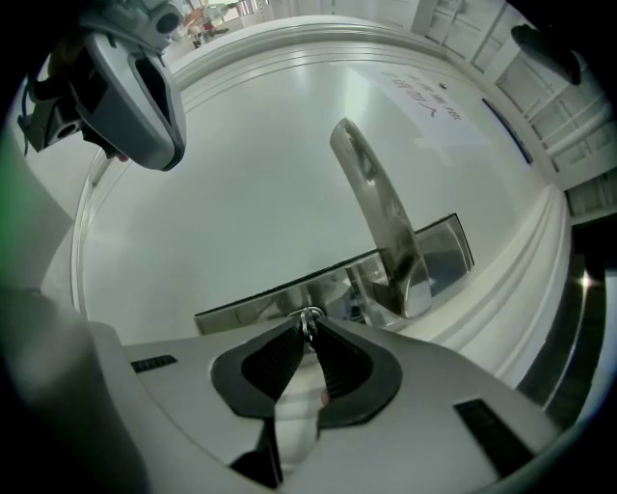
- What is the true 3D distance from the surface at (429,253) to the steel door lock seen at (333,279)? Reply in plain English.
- I'd say 10.9 cm.
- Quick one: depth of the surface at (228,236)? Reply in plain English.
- I'd say 15.4 cm.
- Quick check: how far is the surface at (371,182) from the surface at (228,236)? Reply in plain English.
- approx 15.5 cm
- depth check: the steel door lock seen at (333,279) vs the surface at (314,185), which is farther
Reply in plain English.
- The surface at (314,185).
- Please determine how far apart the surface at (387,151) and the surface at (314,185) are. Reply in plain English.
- I'd say 10.9 cm.
